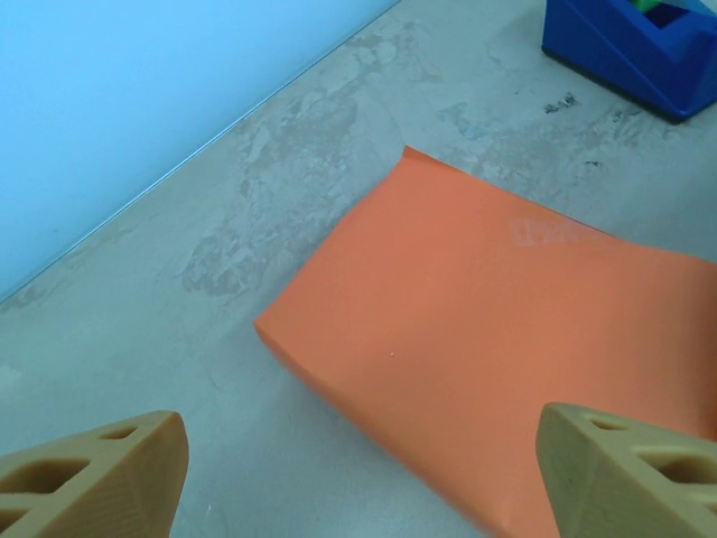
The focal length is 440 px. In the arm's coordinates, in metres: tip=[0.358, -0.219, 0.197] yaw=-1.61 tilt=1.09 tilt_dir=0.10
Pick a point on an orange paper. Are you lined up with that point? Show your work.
Orange paper: pixel (456, 307)
Spot straight below the gripper: (440, 515)
Gap right in the image ≈ 0.025 m
Gap up in the image ≈ 0.085 m
Image right, in the arm's axes = (cos(yaw), sin(yaw)) = (cos(-1.61), sin(-1.61)) = (-0.039, -0.999)
Image up, in the arm's axes = (-sin(yaw), cos(yaw)) = (0.999, -0.039)
Move = gap right * image right + gap up * image up = 0.025 * (-0.039, -0.999) + 0.085 * (0.999, -0.039) = (0.084, -0.028) m
Target = tip + move = (0.358, -0.219) + (0.084, -0.028) = (0.442, -0.247) m
Length of the move = sqrt(0.084^2 + (-0.028)^2) = 0.089 m
Lined up (within 0.02 m)? 0.089 >= 0.02, so no
